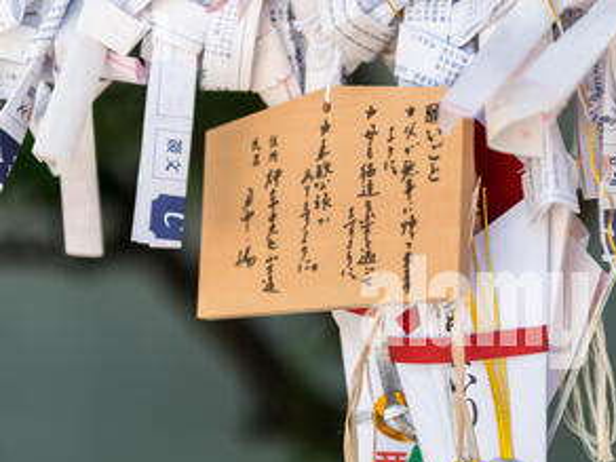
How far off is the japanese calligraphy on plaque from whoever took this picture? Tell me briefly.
I'd say 76.0 centimetres.

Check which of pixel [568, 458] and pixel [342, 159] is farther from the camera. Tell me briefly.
Probably pixel [568, 458].

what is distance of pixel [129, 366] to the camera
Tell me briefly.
It's 109.9 centimetres away.

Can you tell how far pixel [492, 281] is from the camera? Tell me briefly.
About 76.9 centimetres.

